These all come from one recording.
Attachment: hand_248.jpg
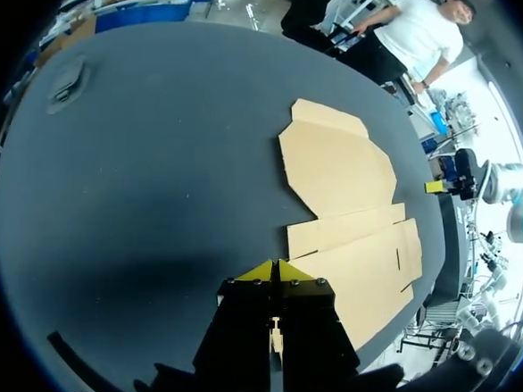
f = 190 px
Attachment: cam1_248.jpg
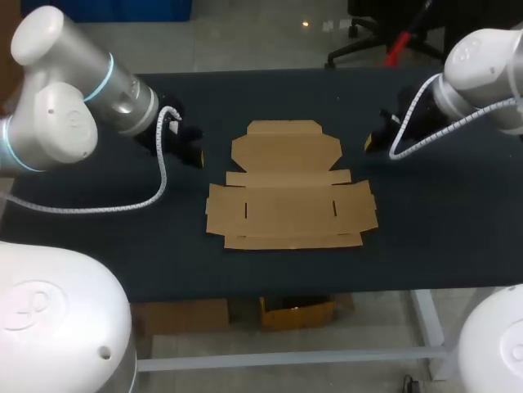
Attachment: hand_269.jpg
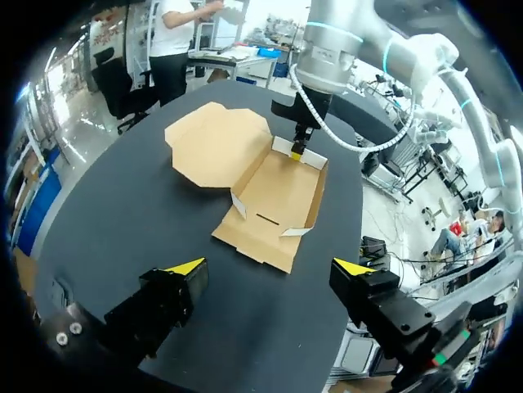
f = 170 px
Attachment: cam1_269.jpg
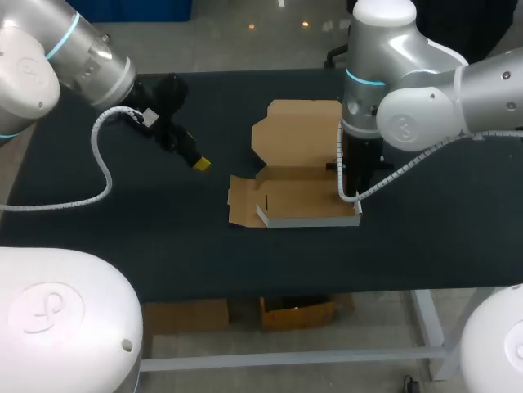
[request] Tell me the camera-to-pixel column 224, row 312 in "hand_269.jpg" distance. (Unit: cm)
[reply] 21.0
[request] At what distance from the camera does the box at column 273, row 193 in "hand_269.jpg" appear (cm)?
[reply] 34.9
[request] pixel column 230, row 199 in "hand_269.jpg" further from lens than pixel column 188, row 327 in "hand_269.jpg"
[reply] yes
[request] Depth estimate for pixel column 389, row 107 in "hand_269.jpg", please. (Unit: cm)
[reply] 264.0
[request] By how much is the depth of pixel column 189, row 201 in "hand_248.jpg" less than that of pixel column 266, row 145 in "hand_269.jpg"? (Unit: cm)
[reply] 20.5
